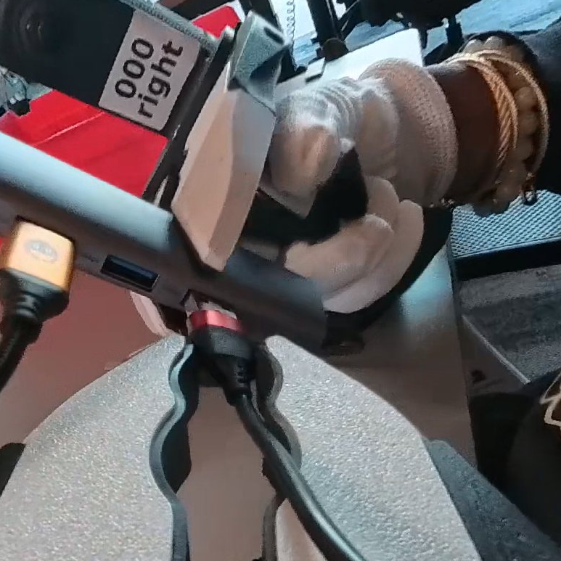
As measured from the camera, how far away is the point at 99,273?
13.4 cm

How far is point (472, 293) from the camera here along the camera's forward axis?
138.4 cm

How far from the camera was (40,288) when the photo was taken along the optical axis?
4.11 inches

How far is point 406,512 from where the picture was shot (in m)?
0.078

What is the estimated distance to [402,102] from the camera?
10.29 inches

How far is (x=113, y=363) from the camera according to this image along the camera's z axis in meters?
0.340

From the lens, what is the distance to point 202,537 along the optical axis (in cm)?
20.6
